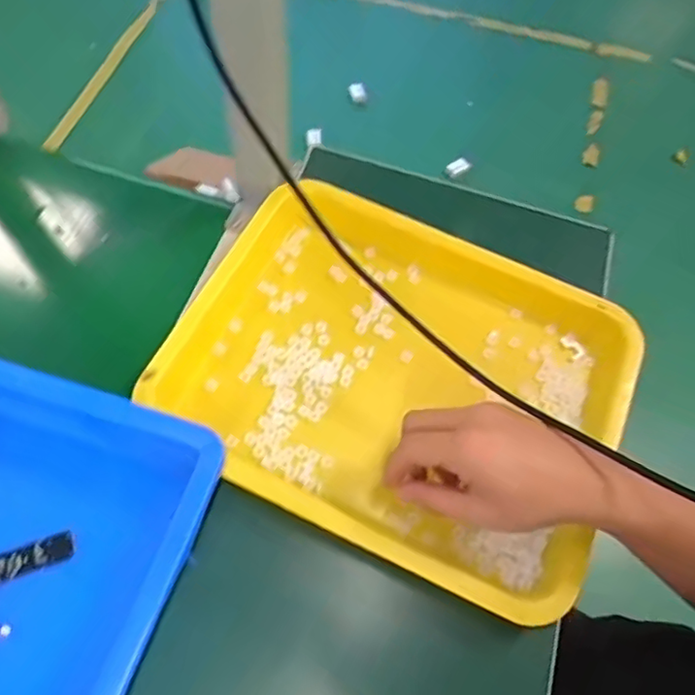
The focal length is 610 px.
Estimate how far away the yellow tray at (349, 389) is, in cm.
46.6
